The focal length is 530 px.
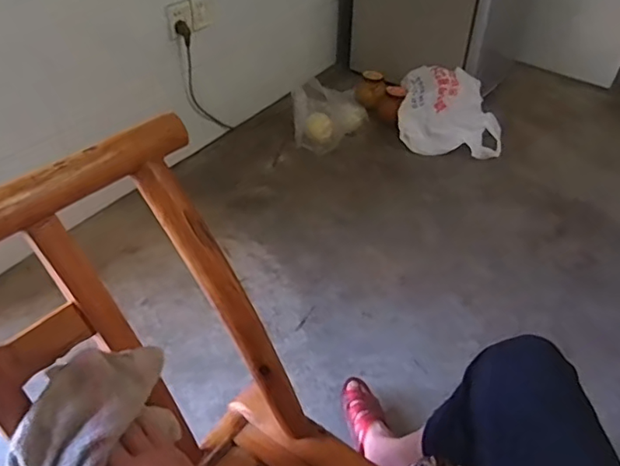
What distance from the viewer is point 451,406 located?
26.49 inches

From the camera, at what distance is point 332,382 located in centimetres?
111.2

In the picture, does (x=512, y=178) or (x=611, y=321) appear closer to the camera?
(x=611, y=321)

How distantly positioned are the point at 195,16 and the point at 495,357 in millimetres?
1272

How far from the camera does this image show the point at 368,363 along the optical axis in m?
1.146

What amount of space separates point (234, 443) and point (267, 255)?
762 millimetres

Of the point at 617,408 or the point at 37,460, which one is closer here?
the point at 37,460

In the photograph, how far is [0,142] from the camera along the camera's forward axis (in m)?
1.128

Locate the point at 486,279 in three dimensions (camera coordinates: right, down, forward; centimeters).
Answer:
(45.6, 12.0, 134.0)

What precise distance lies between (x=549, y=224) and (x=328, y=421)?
0.937 metres

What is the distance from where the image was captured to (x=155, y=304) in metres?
1.261

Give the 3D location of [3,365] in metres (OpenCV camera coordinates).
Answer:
(-0.249, 0.108, 0.454)

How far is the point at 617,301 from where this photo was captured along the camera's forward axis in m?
1.306

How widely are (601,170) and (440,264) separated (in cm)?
77.5

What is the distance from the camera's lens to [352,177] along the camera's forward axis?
162.5cm

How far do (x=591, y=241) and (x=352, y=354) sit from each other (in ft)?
2.791

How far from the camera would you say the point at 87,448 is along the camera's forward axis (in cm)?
45.6

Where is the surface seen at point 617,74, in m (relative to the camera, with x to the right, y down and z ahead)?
(1.311, -0.676, 2.174)

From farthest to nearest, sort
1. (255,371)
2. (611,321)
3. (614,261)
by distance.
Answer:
(614,261) → (611,321) → (255,371)

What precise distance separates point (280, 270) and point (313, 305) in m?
0.146

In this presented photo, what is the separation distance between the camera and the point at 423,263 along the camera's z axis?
137.2 cm

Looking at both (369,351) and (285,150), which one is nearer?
(369,351)

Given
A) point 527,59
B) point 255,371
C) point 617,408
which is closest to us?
point 255,371
